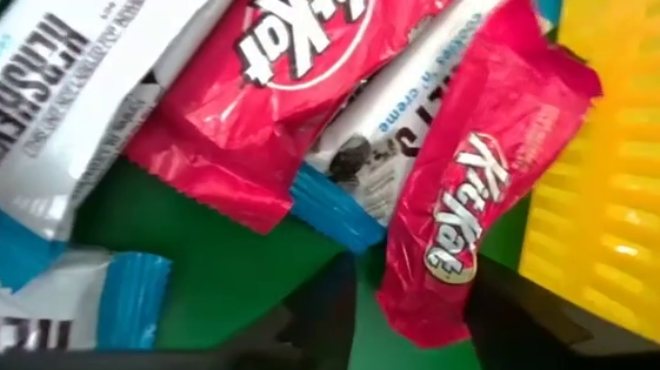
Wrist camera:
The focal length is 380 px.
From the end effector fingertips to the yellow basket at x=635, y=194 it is 6 centimetres.
